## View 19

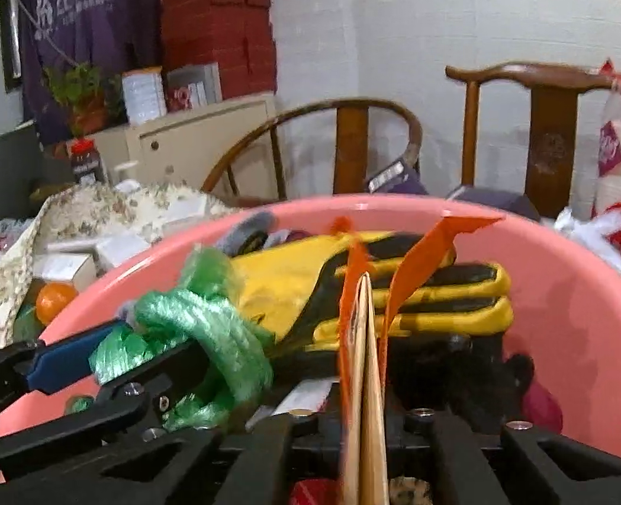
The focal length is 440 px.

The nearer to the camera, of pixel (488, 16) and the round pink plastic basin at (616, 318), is the round pink plastic basin at (616, 318).
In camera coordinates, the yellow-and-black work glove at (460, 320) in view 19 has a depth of 15.6 cm.
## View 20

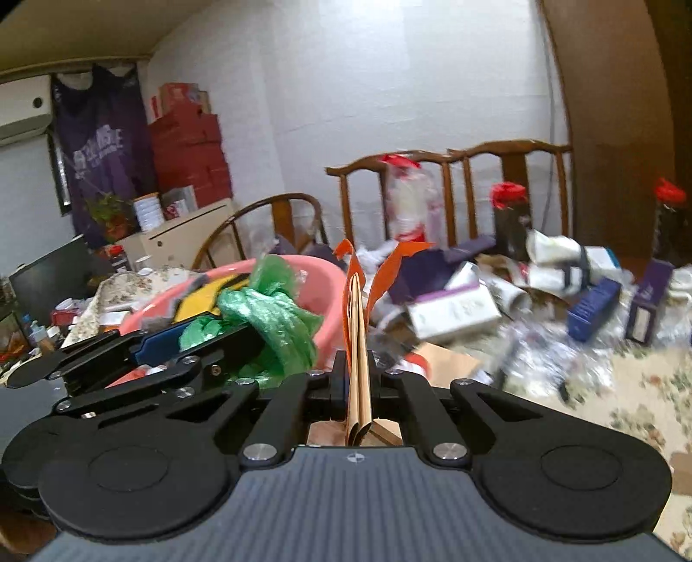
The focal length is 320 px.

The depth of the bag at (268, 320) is 16.3 cm.
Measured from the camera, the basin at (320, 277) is 43.0 cm away.
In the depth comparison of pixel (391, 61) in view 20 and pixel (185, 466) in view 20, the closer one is pixel (185, 466) in view 20.
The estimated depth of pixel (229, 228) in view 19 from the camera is 34.9 cm.
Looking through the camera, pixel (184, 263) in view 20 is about 134.4 cm away.
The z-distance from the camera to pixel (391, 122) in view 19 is 136.4 cm.
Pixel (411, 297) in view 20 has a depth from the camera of 40.8 cm.
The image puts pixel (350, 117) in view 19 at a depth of 139.7 cm.
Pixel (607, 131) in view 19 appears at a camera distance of 39.4 cm.
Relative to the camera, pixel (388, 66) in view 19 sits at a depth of 135.2 cm.
